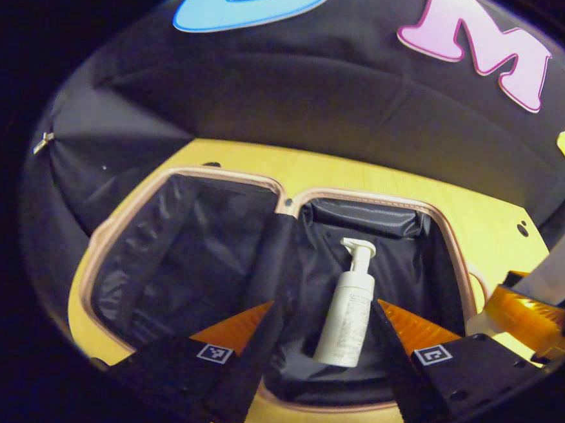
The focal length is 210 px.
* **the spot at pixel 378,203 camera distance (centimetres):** 28.0
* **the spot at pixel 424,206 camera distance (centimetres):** 26.1
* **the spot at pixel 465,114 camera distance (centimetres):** 22.7
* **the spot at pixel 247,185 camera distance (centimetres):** 33.2
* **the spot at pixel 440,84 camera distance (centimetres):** 20.3
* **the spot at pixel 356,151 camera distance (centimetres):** 42.5
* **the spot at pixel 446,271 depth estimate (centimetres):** 19.7
